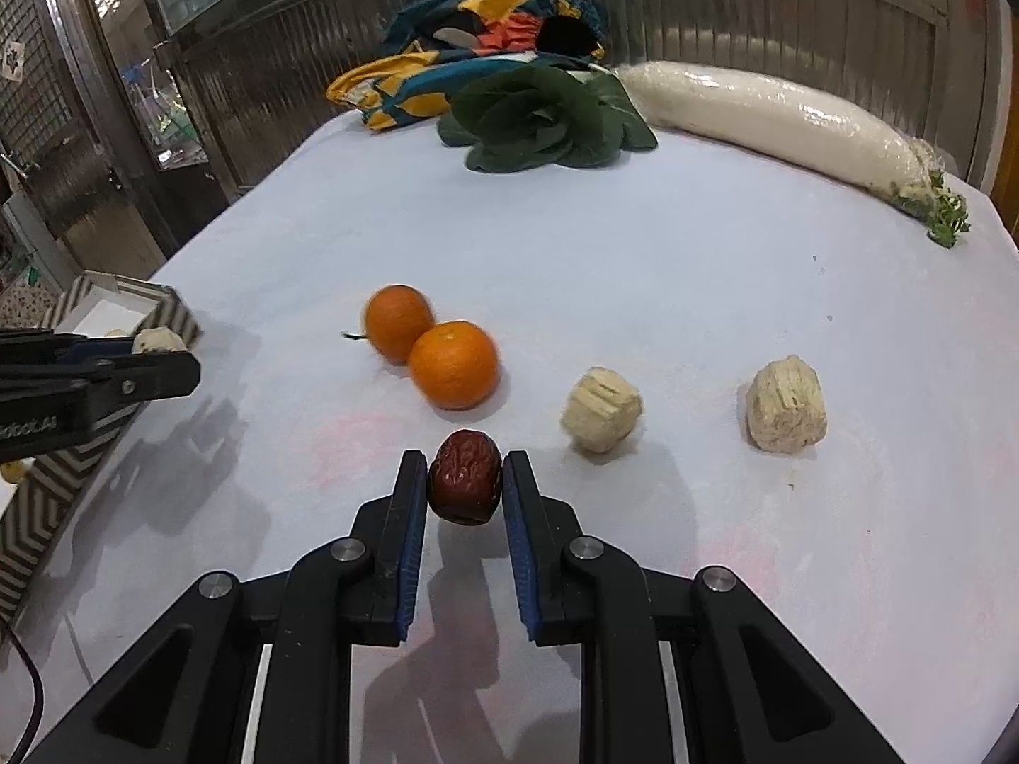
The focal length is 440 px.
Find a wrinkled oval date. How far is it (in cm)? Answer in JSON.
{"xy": [466, 464], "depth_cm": 11.5}
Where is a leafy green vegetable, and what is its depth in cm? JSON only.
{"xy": [529, 116], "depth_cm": 29.9}
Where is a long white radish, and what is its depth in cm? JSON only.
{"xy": [792, 122], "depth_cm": 22.5}
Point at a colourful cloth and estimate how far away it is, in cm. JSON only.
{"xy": [446, 40], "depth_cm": 45.8}
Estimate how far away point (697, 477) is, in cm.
13.0
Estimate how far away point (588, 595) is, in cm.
6.9
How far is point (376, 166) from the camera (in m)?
0.36
